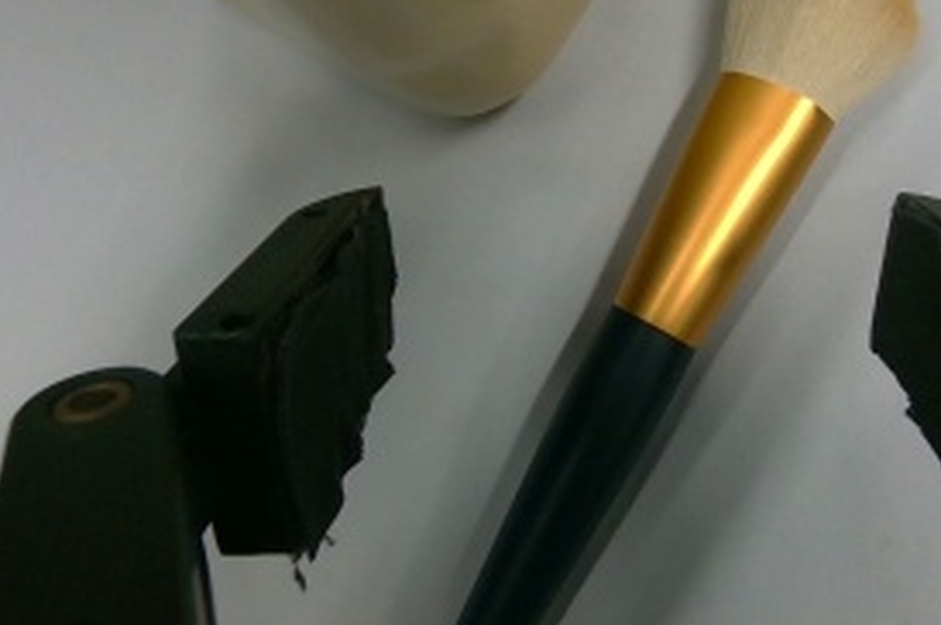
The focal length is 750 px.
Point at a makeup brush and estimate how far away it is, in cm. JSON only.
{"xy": [822, 5], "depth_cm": 12.1}
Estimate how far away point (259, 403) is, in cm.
6.7
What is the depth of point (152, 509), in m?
0.05
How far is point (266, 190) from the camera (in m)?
0.15
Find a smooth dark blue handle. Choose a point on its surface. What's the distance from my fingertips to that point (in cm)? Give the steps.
Where the fingertips would meet: at (630, 267), depth ≈ 11.4 cm
Smooth dark blue handle: at (619, 396), depth ≈ 12.4 cm
Forward = object depth - fingertip depth = 12.4 - 11.4 = 1.0 cm
Right of the fingertips ≈ -0.1 cm
Down from the fingertips ≈ 2.2 cm
Total distance = √(forward² + right² + down²) = √(1.0² + (-0.1)² + 2.2²) = 2.4 cm
